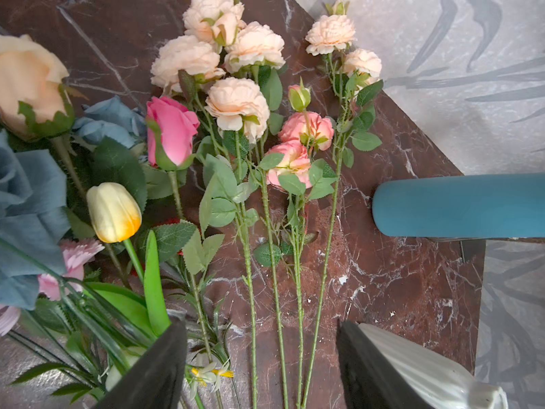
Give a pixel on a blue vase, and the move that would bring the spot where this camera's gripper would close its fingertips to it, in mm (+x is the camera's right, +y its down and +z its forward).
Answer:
(467,205), offset (269, -48, 229)

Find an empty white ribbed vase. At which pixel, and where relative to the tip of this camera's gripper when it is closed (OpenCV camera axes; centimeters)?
[432, 372], offset (20.8, 15.0, 20.6)

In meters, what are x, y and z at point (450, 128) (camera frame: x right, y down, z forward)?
(0.420, -0.169, 0.562)

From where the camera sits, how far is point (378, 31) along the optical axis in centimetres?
41.0

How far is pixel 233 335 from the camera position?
0.294m

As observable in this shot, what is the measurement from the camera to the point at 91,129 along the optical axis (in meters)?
0.164

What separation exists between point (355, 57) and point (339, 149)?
13.5 cm

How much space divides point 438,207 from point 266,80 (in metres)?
0.304

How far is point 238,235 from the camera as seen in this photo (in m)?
0.304

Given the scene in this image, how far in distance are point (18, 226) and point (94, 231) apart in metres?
0.041

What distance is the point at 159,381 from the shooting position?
0.071m

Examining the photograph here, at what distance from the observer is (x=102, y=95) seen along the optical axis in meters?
0.231

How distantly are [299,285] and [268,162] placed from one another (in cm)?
16.7

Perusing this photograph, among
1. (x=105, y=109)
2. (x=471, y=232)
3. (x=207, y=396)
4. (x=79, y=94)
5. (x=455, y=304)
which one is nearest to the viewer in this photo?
(x=105, y=109)

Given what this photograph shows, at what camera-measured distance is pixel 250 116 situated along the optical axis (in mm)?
262

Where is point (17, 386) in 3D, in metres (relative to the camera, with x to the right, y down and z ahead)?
(-0.224, 0.149, 0.190)

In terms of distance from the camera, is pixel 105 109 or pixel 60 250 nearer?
pixel 60 250

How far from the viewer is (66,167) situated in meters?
0.163

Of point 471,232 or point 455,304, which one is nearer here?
point 471,232
